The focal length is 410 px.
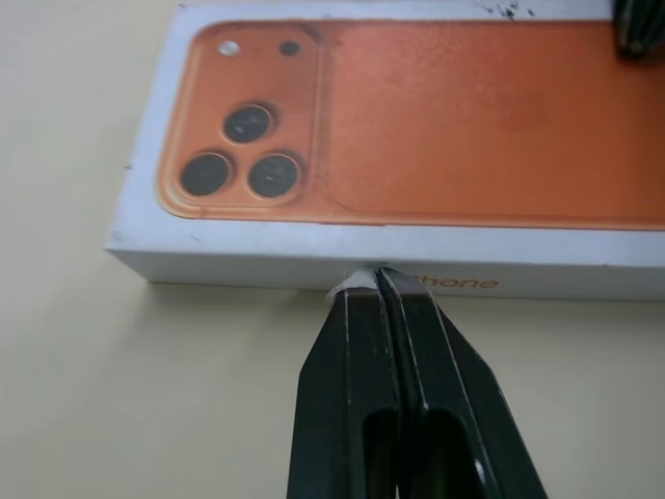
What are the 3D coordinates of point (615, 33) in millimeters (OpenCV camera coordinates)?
(77, -59, 109)

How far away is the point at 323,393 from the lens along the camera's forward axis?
0.060 meters

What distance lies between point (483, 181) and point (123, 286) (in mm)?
98

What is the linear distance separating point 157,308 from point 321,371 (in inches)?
2.50

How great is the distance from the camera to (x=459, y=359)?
65 millimetres

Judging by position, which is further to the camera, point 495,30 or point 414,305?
point 495,30

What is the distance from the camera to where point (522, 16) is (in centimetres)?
11.3

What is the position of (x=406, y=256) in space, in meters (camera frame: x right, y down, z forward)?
(0.016, 0.001, 0.091)

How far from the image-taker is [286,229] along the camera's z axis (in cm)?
9.6

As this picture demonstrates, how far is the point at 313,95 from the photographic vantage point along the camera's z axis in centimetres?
10.9

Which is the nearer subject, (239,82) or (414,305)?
(414,305)

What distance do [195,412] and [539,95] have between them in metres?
0.117

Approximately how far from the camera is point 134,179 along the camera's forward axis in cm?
10.5

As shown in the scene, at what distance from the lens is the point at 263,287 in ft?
0.355

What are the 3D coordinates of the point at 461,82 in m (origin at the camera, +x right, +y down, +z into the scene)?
(0.034, -0.045, 0.108)

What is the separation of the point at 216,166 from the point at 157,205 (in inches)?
0.69

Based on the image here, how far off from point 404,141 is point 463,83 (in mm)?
24

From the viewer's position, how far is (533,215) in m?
0.094

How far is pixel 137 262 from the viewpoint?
10.2 centimetres

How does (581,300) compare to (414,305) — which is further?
(581,300)

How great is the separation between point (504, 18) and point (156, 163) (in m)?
0.103
